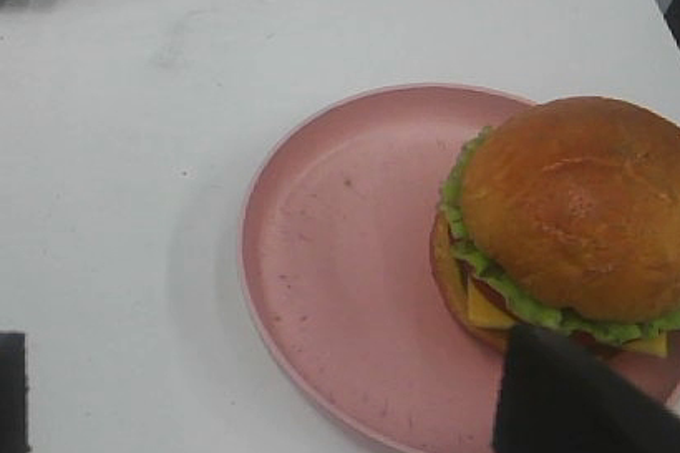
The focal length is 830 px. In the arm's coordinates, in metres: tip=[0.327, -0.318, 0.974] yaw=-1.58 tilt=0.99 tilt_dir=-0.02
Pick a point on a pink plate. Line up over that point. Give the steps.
Pink plate: at (347, 274)
Going straight down, the gripper lands: below the image
Error right in the image ~ 0.052 m
Error up in the image ~ 0.149 m
Image right, in the arm's axes = (cos(yaw), sin(yaw)) = (cos(-1.58), sin(-1.58)) = (-0.009, -1.000)
Image up, in the arm's axes = (-sin(yaw), cos(yaw)) = (1.000, -0.009)
Move = error right * image right + error up * image up = 0.052 * (-0.009, -1.000) + 0.149 * (1.000, -0.009) = (0.149, -0.053) m
New position = tip + move = (0.327, -0.318) + (0.149, -0.053) = (0.476, -0.371) m
Length of the move = sqrt(0.149**2 + (-0.053)**2) = 0.158 m
Already lined up (within 0.02 m)? 0.158 >= 0.02, so no
